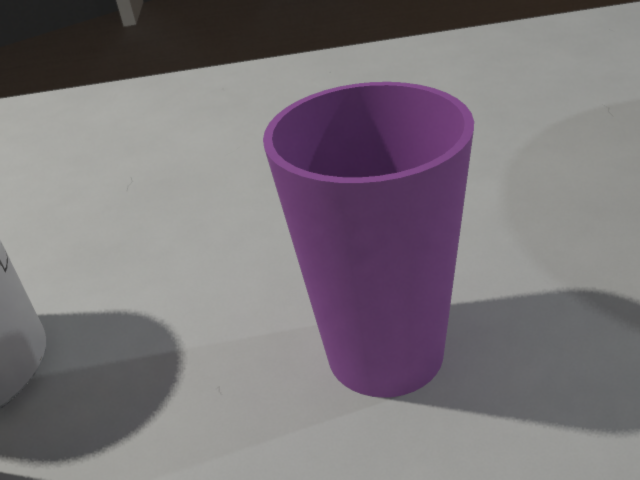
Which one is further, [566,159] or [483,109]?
[483,109]

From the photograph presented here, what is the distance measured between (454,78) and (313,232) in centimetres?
30.9

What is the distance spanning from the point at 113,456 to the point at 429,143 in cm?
16.5

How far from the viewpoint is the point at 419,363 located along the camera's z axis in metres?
0.26

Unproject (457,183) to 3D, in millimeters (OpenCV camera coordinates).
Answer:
(42, -17, 212)

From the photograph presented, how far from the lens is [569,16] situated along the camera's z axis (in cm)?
55.7

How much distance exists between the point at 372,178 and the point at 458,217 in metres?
0.04

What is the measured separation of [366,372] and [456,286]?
0.251 ft

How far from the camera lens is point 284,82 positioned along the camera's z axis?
51.6 cm

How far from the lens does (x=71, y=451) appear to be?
26.2 centimetres

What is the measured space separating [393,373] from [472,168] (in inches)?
6.80

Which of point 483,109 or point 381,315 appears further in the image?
point 483,109

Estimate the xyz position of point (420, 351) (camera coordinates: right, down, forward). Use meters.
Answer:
(0.037, 0.041, 0.252)

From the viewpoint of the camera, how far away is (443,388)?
26.6 centimetres

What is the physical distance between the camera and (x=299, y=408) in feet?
0.87

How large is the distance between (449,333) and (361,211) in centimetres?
10.7

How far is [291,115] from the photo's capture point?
239 millimetres

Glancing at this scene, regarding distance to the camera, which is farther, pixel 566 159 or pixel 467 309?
pixel 566 159

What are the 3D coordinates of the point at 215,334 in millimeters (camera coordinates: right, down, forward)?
(-46, 42, 305)

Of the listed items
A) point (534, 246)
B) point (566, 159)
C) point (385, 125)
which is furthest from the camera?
point (566, 159)

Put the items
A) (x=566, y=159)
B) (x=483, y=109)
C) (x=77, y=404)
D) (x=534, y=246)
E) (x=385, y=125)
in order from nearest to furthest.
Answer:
1. (x=385, y=125)
2. (x=77, y=404)
3. (x=534, y=246)
4. (x=566, y=159)
5. (x=483, y=109)

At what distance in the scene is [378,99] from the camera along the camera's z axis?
24.9cm

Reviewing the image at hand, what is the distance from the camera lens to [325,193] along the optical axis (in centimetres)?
20.2
